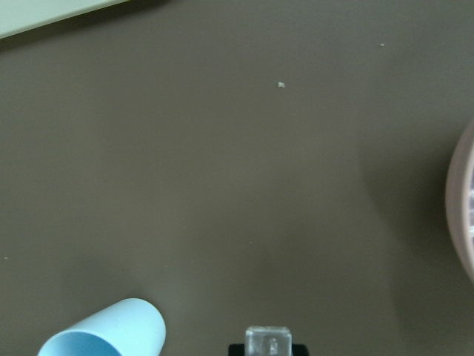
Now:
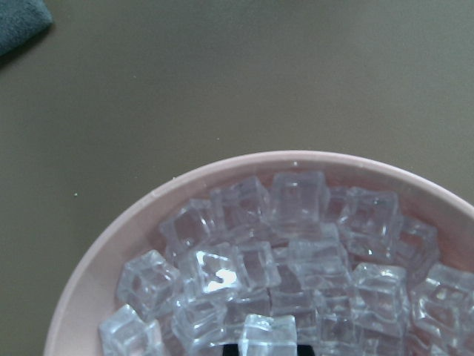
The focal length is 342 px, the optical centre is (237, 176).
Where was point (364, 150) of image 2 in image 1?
out of view
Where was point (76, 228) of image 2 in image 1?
[372, 72]
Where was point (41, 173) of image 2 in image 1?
[354, 17]
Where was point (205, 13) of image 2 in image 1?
out of view
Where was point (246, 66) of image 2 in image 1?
out of view
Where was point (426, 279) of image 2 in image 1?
out of view
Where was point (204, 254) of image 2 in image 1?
out of view
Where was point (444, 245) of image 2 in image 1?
out of view
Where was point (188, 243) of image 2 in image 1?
out of view
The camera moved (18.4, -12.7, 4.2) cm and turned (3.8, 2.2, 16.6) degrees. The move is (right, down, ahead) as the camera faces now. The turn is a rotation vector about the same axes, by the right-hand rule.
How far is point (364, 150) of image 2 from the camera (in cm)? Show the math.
Match in image 1: out of view, so can't triangulate
Estimated depth ≈ 21.5 cm
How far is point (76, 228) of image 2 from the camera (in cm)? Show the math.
Match in image 1: (372, 72)
Lens distortion: small
Without the rotation = (372, 72) rotated by (-3.8, -2.2, -16.6) degrees = (324, 66)
Shift in x = 324 - 76 = 248 px
Pixels from centre = 324 - 237 = 87 px
Depth = (focal length × move right - pixels from centre × move ahead) / shift = (342 × 18.4 - 87 × 4.2) / 248 = (6292.8 - 365.4) / 248 = 5927.4 / 248 = 23.9 cm
